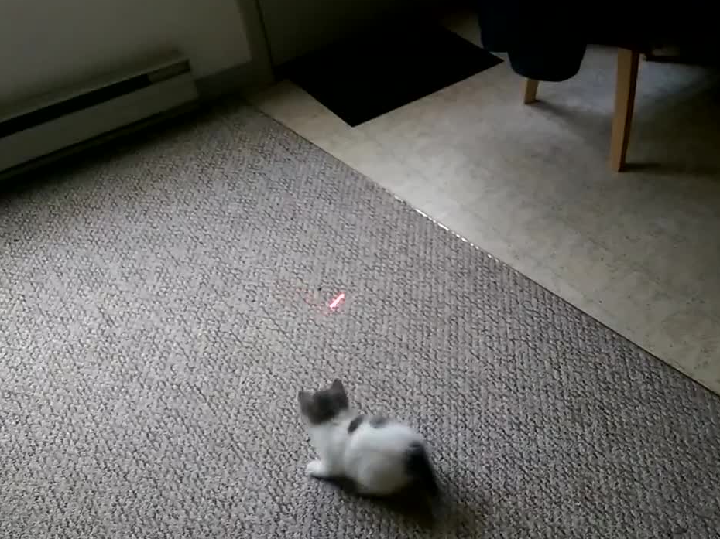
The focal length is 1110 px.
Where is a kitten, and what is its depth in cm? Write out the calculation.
Position in the image: (363, 447)
Edges: (296, 400), (437, 492)
Span in pixels = sqrt((437 - 296)^2 + (492 - 400)^2) = 168 px
Actual span: about 24.0 cm
Depth = focal length * actual span / span in pixels = 1110 * 24.0 / 168 = 158.6 cm
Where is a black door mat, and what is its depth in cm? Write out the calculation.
Position in the image: (387, 69)
Edges: (288, 78), (500, 59)
Span in pixels = sqrt((500 - 288)^2 + (78 - 59)^2) = 213 px
Actual span: about 51.4 cm
Depth = focal length * actual span / span in pixels = 1110 * 51.4 / 213 = 267.9 cm
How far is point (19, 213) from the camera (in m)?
2.242
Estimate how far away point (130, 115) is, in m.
2.433
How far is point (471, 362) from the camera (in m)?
1.821
